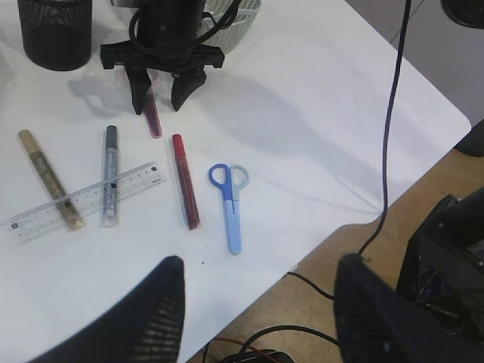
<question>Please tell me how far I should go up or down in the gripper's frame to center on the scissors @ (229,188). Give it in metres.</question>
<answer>Down by 0.113m.</answer>
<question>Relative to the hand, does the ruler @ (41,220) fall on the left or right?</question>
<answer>Left.</answer>
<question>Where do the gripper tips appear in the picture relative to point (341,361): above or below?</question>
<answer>Above.</answer>
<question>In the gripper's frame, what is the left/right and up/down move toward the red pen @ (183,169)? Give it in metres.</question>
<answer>Left by 0.090m; down by 0.088m.</answer>
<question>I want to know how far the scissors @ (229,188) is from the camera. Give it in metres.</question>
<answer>Around 0.488m.</answer>
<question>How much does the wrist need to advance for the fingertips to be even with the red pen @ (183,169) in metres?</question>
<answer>Around 0.347m.</answer>
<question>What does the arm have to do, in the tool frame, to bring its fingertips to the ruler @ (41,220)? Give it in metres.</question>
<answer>Left by 0.215m; down by 0.107m; forward by 0.250m.</answer>
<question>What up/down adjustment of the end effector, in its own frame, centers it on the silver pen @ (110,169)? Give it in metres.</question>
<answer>Down by 0.076m.</answer>
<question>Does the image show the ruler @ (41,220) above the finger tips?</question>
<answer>Yes.</answer>
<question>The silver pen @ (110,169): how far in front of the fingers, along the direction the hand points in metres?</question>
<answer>Around 0.314m.</answer>
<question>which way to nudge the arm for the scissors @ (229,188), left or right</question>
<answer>Left.</answer>
